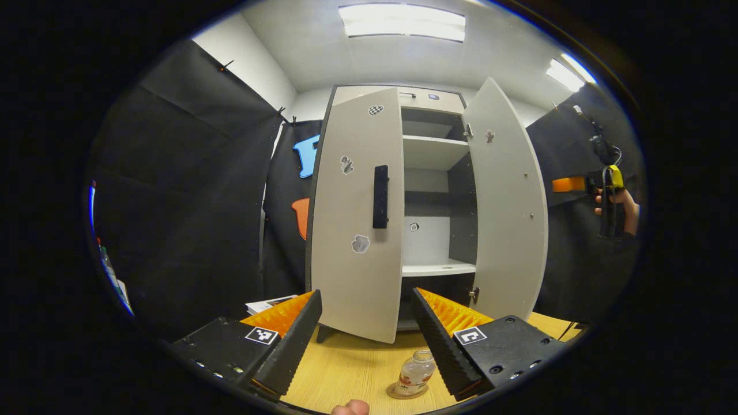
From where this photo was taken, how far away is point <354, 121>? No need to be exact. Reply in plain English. The camera is separated from point <354, 121> by 47 centimeters.
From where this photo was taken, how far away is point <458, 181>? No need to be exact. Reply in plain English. The camera is separated from point <458, 181> by 64 centimeters.
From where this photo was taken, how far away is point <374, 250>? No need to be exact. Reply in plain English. The camera is separated from point <374, 250> by 37 centimeters.
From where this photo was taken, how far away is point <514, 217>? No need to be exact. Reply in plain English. The camera is separated from point <514, 217> by 31 centimeters.
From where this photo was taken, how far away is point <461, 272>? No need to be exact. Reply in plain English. The camera is separated from point <461, 272> by 44 centimeters.
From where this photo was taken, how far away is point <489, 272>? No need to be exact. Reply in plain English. The camera is separated from point <489, 272> by 37 centimeters.
